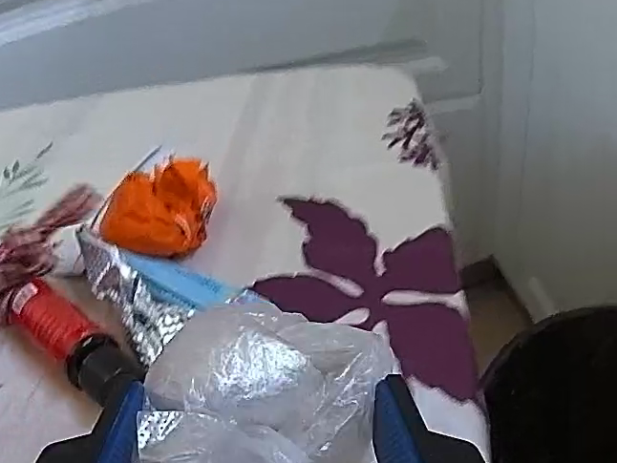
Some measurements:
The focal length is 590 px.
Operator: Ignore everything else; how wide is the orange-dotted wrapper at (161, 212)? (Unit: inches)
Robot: Something like 1.7 in.
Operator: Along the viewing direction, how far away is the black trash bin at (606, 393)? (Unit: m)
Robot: Maybe 0.426 m.
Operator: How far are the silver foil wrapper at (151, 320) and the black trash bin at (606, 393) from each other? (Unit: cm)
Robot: roughly 40.7 cm
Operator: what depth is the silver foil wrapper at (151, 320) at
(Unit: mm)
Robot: Approximately 210 mm.
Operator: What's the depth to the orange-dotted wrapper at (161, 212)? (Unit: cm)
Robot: 24.0 cm.
